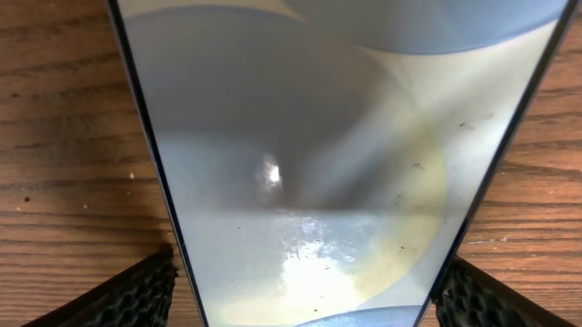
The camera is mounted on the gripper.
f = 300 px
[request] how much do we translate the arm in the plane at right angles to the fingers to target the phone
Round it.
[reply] Right by 1 centimeter, up by 5 centimeters.
